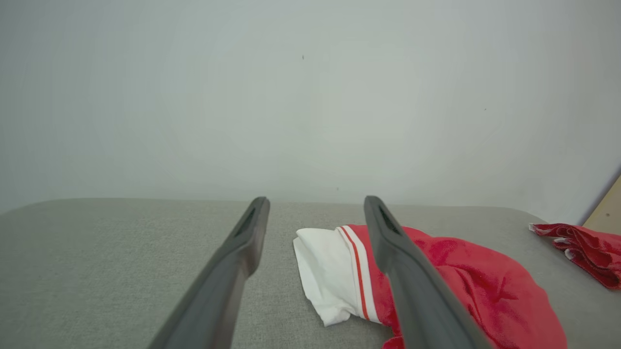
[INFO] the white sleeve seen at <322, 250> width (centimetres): 5.6
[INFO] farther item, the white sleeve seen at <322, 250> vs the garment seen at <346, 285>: white sleeve
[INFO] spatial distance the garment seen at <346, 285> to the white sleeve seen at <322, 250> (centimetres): 5.0
